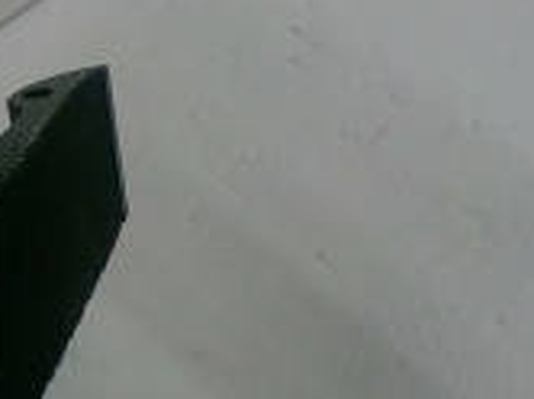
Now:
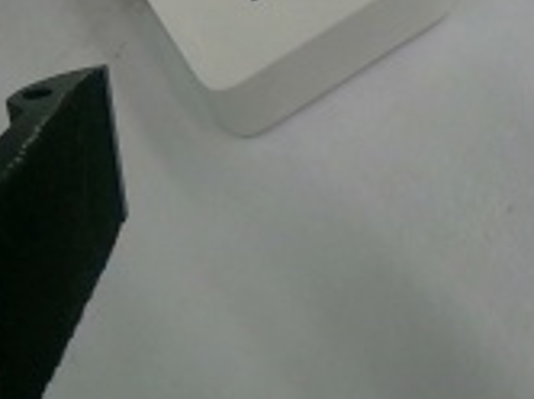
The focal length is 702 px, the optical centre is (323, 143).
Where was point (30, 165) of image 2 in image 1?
on the gripper
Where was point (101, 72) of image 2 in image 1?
on the gripper
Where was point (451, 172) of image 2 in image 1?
hidden
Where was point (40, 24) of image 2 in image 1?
out of view
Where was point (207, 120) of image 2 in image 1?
out of view
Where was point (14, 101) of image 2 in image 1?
on the gripper
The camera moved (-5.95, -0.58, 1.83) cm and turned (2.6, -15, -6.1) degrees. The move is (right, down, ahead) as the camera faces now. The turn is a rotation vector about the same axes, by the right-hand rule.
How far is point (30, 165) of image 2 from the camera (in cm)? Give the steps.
Same point in image 1: it moves with the camera, so can't triangulate
Depth: about 8.4 cm
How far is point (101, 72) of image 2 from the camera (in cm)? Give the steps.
Same point in image 1: it moves with the camera, so can't triangulate
Depth: about 11.4 cm
